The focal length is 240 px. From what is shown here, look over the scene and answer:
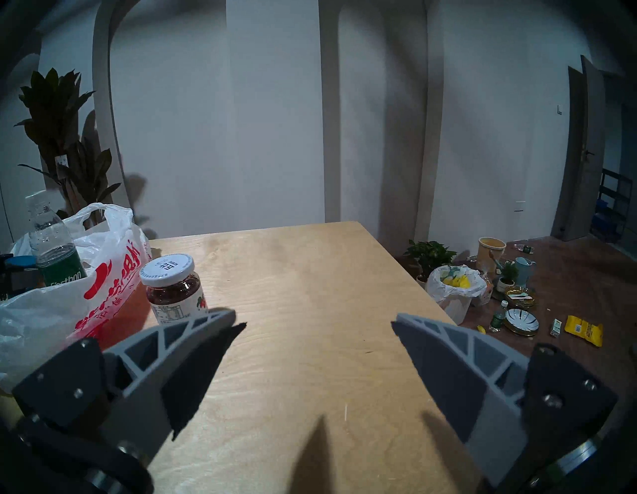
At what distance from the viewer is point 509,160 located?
1.651 meters

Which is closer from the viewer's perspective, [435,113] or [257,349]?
[257,349]

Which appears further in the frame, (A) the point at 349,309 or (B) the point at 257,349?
(A) the point at 349,309

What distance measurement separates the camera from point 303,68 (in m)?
1.224

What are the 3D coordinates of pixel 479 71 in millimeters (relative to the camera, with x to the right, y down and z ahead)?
(1102, -1175, 1356)

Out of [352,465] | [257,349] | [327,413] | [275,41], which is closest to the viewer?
[352,465]

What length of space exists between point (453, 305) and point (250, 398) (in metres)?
1.313

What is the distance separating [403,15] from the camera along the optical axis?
1.324 meters

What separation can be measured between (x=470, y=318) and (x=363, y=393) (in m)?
1.449

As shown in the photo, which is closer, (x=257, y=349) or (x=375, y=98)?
(x=257, y=349)

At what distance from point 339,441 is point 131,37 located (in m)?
2.046

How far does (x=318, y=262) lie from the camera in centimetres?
42.8

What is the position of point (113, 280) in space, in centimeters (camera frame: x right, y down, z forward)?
(-25.2, 4.3, 27.1)

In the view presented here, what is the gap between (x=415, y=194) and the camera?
6.040 ft

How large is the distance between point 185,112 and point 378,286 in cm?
159.6

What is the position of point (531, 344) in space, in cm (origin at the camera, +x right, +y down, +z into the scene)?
(113.9, 51.8, 107.4)

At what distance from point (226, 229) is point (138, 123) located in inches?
34.48

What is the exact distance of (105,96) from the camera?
1148mm

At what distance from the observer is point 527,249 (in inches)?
76.67

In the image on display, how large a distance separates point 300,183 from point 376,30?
3.719 feet

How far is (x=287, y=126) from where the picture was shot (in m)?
1.332

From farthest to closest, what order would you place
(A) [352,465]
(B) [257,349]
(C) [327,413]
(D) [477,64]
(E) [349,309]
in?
(D) [477,64], (E) [349,309], (B) [257,349], (C) [327,413], (A) [352,465]

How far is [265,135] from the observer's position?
133.3 cm
